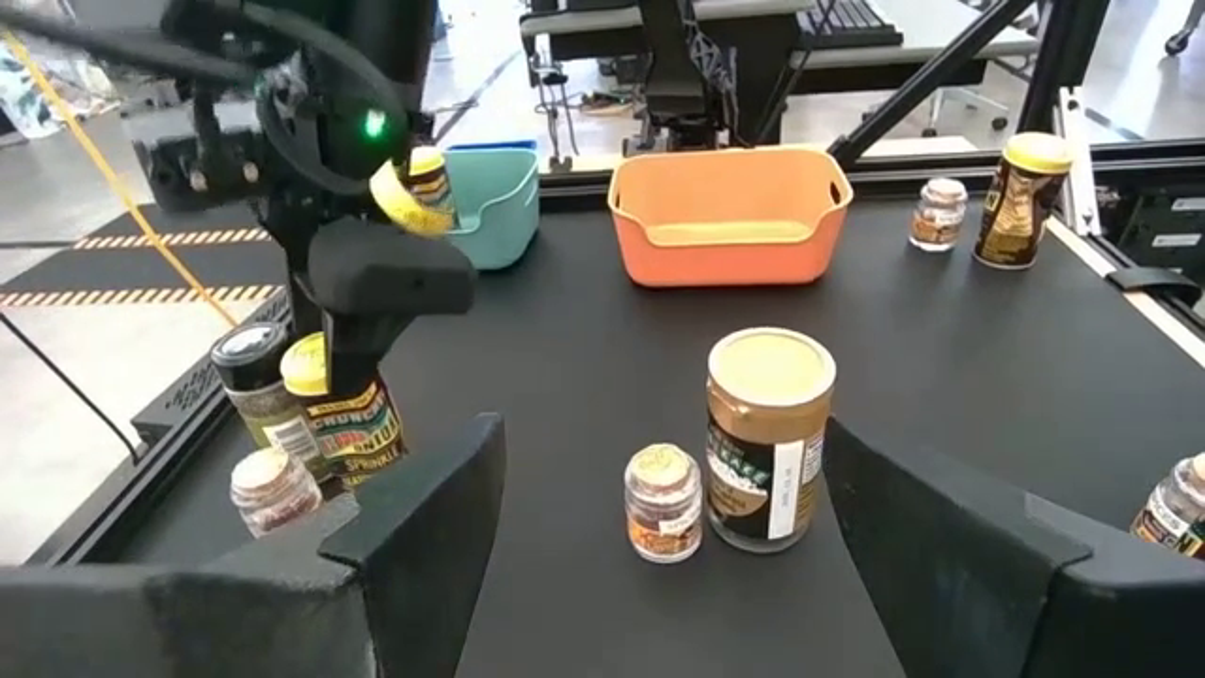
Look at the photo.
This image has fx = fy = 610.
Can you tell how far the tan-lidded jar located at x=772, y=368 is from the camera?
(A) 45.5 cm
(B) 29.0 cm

B

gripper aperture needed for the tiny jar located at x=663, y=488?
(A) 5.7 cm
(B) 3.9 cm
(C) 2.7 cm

B

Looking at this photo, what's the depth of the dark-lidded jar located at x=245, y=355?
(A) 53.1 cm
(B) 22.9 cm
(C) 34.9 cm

C

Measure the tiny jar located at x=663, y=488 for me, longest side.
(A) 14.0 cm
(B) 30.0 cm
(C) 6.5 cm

C

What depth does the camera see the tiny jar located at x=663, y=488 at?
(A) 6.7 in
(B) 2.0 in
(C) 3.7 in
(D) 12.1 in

D

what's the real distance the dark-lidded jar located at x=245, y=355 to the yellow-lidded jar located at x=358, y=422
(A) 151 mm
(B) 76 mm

B

